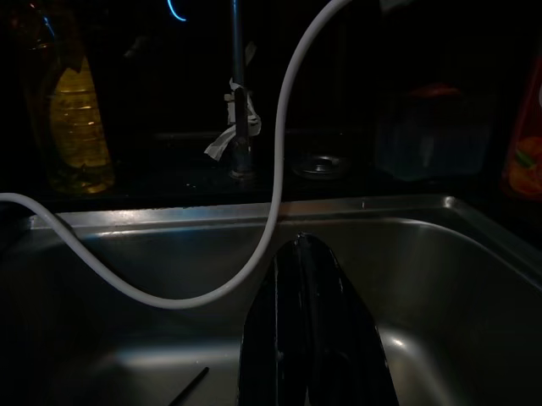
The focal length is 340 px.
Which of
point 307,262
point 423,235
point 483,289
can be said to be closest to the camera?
point 307,262

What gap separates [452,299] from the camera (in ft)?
1.286

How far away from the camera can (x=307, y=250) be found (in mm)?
90

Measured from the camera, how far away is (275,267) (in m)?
0.089

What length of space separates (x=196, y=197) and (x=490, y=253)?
1.090ft

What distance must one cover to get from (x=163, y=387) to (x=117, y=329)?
92mm

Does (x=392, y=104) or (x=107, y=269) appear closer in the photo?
(x=107, y=269)

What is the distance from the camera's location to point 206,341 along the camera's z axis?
0.451 meters

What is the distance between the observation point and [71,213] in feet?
1.323

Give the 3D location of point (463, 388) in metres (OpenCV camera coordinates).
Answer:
(0.215, 0.213, 0.375)

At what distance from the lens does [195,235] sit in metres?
0.406

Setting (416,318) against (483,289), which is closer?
(483,289)

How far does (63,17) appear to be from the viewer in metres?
0.361

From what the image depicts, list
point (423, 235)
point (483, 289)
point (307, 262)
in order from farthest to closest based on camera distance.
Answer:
point (423, 235)
point (483, 289)
point (307, 262)

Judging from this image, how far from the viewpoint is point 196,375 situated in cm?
43.5

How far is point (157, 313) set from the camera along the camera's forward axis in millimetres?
430

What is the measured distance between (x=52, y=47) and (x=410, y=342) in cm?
54.8

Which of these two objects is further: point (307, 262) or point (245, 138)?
point (245, 138)

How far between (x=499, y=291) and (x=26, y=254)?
490 mm

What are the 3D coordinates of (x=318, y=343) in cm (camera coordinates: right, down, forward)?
(1.0, 2.8, 6.6)

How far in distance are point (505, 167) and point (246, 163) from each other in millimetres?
307

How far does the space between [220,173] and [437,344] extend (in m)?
0.348

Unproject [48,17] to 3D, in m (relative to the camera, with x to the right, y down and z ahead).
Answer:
(-0.228, -0.185, 0.357)
